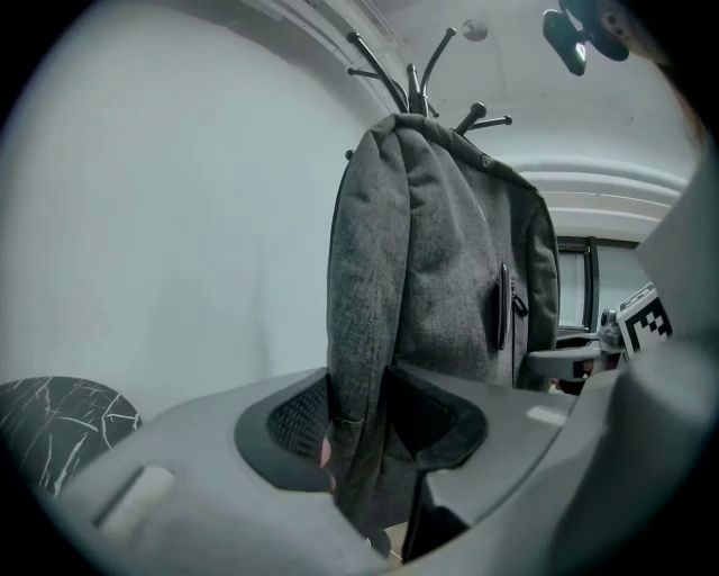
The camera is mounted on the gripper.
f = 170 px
The camera's distance to pixel (504,291) comes out to 112 mm.
Comparing pixel (419,161) and pixel (346,369), the smaller distance from the camera belongs to pixel (346,369).
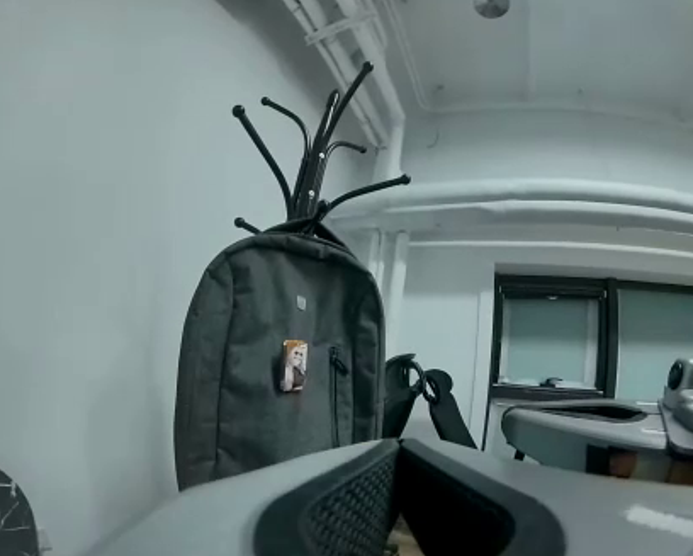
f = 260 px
The camera's distance to pixel (383,141) comes out to 1939 mm.
Comparing pixel (537,374) and pixel (627,417), the smaller distance from the camera belongs to pixel (627,417).
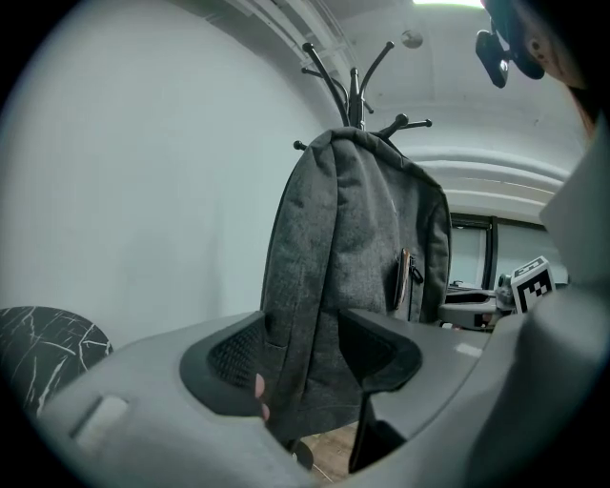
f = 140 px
The camera's distance to pixel (367,306) comes out to 114 mm.
Comparing pixel (435,213) and pixel (372,264), the smaller distance from the camera belongs to pixel (372,264).
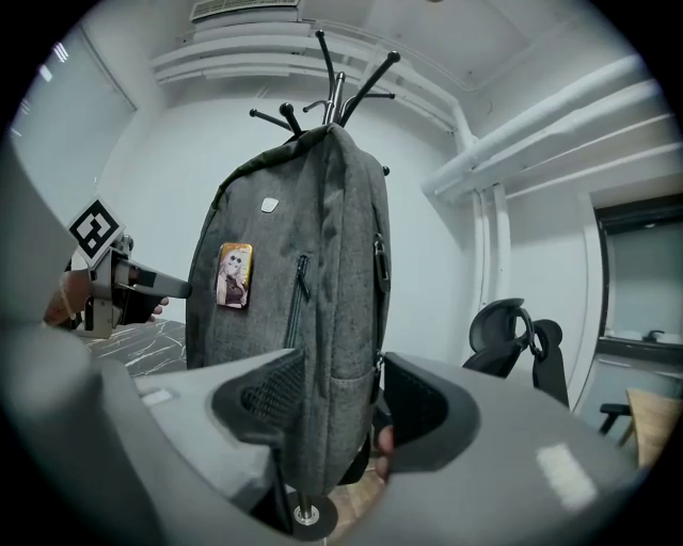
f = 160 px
The camera's distance to pixel (358,214) comes out to 99 mm.
Comparing pixel (466,277) and pixel (375,355), the smaller distance from the camera belongs to pixel (375,355).
